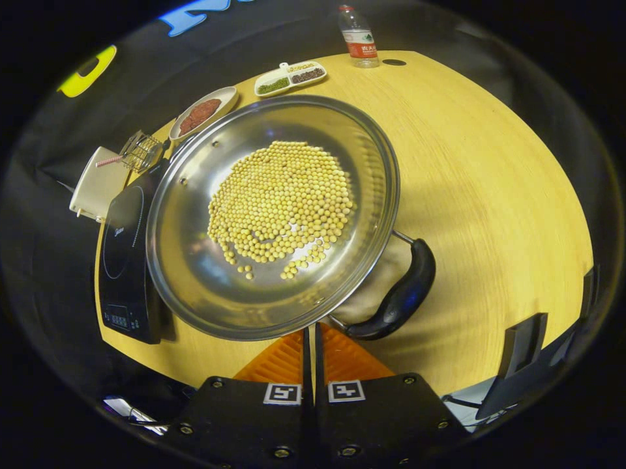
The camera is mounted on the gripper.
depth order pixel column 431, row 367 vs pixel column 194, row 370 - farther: Pixel column 194, row 370.
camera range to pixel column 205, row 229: 23.0 cm.
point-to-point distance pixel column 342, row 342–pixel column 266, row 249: 12.6 cm.
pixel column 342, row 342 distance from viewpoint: 10.8 cm.
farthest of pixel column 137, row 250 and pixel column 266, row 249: Pixel column 137, row 250.
